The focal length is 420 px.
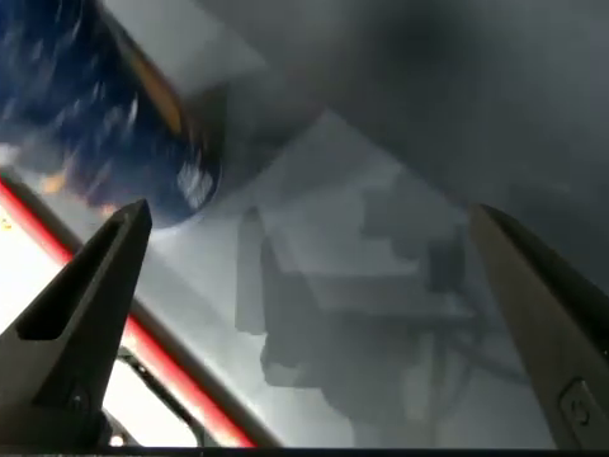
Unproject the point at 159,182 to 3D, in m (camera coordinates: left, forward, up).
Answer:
(0.062, 0.172, 0.020)

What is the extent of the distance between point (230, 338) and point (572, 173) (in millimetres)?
202

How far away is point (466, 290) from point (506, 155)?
7.9 centimetres

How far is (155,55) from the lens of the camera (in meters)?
0.246

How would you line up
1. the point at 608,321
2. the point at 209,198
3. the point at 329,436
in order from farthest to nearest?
the point at 209,198 → the point at 329,436 → the point at 608,321

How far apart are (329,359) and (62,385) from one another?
14.7 cm

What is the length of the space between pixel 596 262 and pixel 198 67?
0.241 m

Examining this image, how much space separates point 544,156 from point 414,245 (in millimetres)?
90

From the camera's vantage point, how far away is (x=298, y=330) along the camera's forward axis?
0.678 ft

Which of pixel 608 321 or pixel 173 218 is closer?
pixel 608 321

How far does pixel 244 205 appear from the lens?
222 millimetres

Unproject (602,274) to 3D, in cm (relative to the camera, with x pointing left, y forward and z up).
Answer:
(-15.1, 21.7, -2.4)

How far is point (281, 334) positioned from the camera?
20.6 cm

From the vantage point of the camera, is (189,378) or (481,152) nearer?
(189,378)

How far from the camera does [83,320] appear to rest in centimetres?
8.0

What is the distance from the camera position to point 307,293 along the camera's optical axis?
21.1 centimetres

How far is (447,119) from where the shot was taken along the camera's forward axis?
235mm

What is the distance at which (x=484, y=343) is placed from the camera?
20.7 centimetres

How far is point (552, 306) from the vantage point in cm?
9.0

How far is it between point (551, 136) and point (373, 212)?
0.360 ft

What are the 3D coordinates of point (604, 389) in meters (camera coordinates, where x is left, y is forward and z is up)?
(-0.052, 0.075, -0.028)

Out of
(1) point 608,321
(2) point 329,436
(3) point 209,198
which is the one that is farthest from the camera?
(3) point 209,198
